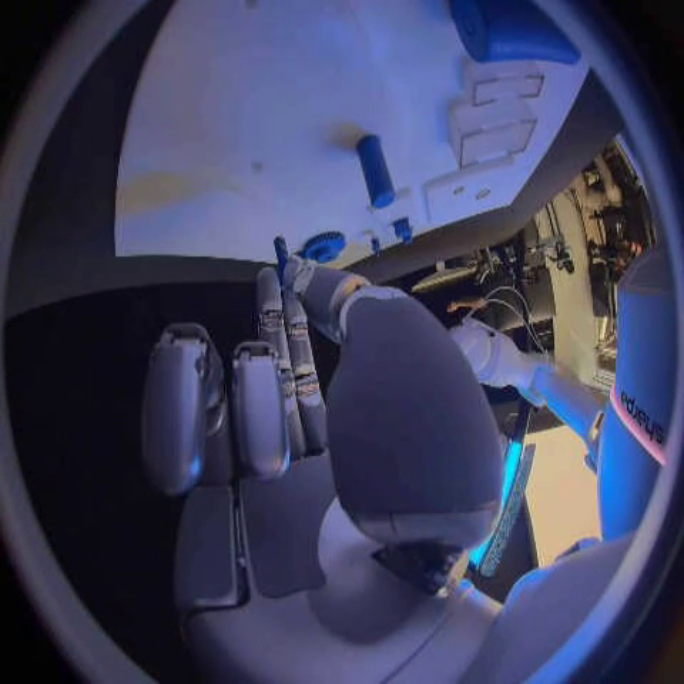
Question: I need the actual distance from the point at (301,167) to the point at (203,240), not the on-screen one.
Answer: 4.6 inches or so.

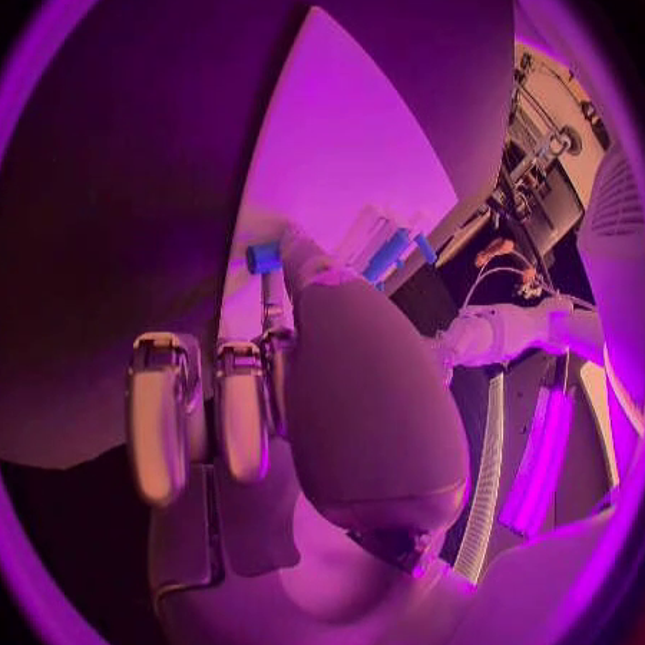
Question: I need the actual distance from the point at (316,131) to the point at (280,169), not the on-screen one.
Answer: 0.9 inches or so.

